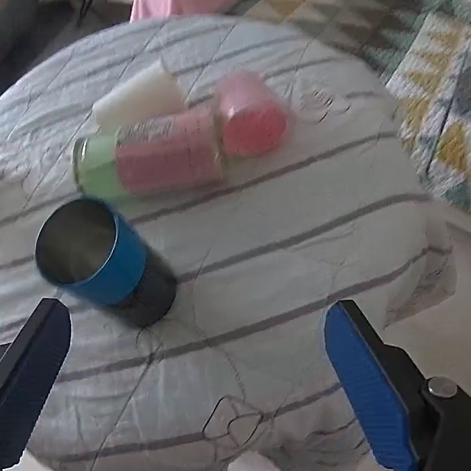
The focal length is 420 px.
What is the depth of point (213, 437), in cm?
27.0
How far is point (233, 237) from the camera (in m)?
0.35
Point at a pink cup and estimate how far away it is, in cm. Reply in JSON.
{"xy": [253, 116], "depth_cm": 35.8}
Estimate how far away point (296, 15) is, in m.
1.06
